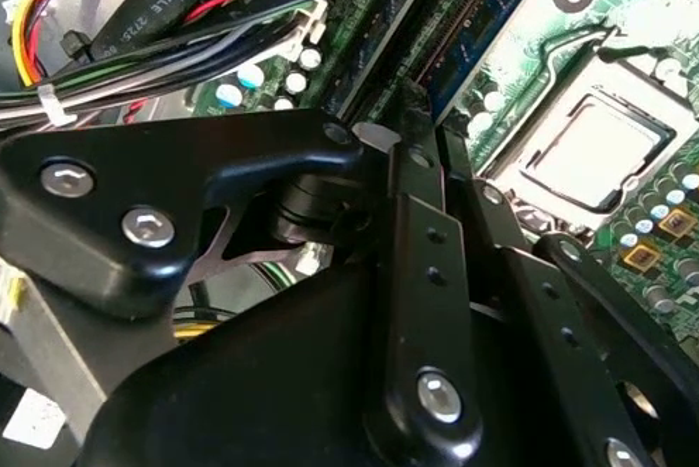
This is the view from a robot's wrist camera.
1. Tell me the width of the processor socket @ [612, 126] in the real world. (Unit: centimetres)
5.4 cm
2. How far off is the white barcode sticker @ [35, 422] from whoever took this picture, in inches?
4.9 in
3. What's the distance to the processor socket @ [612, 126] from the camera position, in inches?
6.8 in
